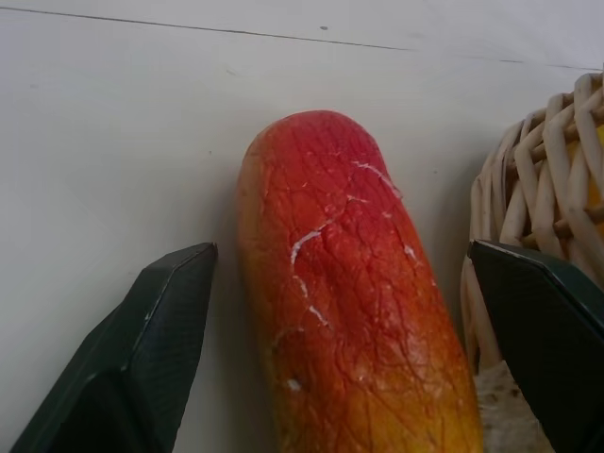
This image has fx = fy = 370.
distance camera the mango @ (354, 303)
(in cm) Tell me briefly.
The mango @ (354, 303) appears at a camera distance of 7.1 cm.

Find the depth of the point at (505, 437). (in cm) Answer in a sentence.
In camera coordinates, the point at (505, 437) has a depth of 8.1 cm.

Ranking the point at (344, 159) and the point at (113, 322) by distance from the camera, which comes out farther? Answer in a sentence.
Of the two, the point at (344, 159) and the point at (113, 322), the farther is the point at (344, 159).

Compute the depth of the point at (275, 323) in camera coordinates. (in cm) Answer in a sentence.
The estimated depth of the point at (275, 323) from the camera is 7.3 cm.

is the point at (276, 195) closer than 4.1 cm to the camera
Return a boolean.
False

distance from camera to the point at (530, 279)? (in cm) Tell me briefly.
The point at (530, 279) sits 7.3 cm from the camera.

